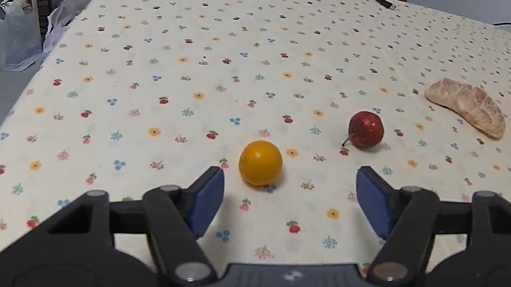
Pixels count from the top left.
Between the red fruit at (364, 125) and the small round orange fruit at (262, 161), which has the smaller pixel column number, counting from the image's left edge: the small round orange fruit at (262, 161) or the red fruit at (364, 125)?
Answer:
the small round orange fruit
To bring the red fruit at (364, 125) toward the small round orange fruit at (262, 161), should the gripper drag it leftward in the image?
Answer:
yes
